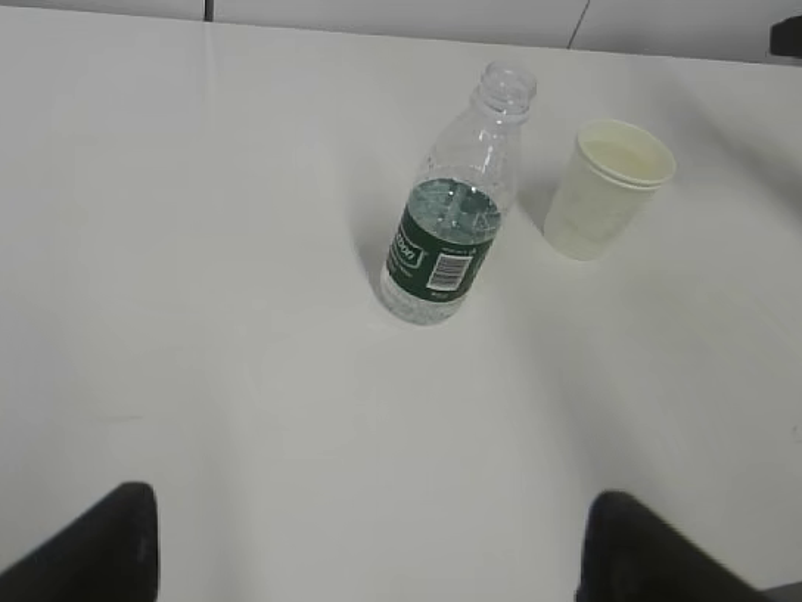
Question: To slide the bottle near <462, 195> toward the cup, which way should I push it, right or left, from the camera's view?
Answer: right

Question: To slide the bottle near <462, 195> away from the cup, which way should I push it, left or right, from the camera's view?
Answer: left

